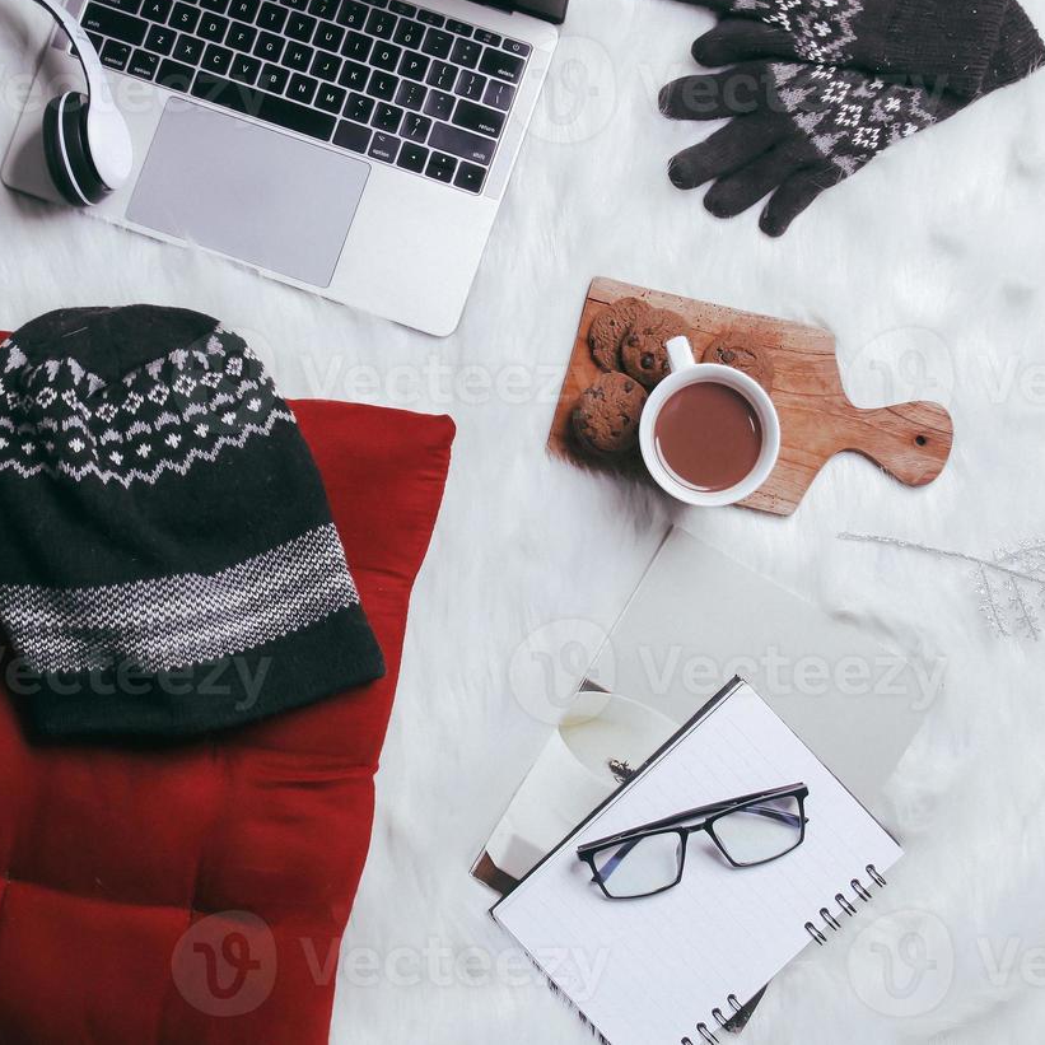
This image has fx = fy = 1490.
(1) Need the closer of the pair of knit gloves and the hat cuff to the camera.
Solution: the hat cuff
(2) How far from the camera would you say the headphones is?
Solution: about 904mm
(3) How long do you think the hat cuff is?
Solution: about 211mm
